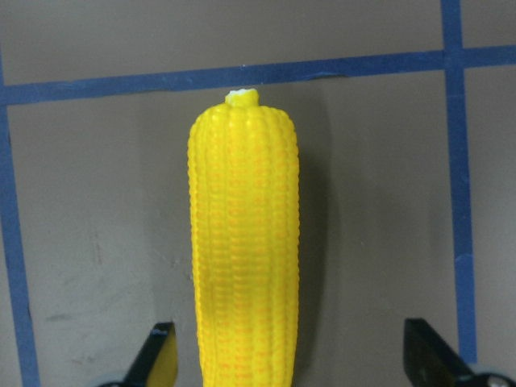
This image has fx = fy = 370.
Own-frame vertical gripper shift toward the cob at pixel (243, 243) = Up
